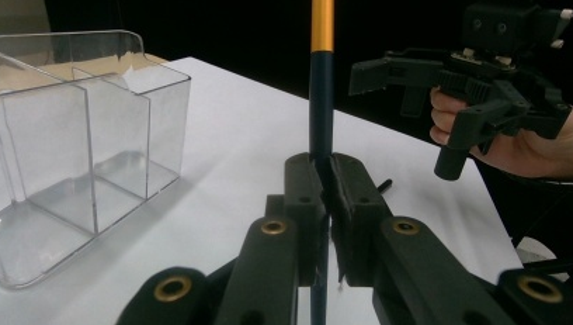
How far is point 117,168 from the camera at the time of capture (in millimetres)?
177

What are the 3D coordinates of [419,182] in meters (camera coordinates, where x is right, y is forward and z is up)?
(0.156, 0.355, -0.023)

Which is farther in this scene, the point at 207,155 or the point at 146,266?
the point at 207,155

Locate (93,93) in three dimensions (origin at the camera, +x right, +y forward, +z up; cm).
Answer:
(-8.9, 14.0, 3.2)

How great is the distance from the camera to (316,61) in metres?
0.090

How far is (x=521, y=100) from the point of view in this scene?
18.1cm

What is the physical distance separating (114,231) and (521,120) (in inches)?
10.24

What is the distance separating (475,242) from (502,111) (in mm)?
164

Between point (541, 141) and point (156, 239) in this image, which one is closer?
point (156, 239)

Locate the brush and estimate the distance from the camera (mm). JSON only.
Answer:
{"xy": [320, 97], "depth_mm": 91}

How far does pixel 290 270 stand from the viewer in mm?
48

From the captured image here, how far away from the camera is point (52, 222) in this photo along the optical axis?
0.150 m

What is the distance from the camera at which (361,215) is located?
0.063 metres

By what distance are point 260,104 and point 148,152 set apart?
252 mm

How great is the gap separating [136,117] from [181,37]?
982mm

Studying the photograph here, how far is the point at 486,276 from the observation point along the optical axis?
0.246m

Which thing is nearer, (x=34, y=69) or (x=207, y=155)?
(x=34, y=69)

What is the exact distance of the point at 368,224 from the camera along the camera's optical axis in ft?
0.208
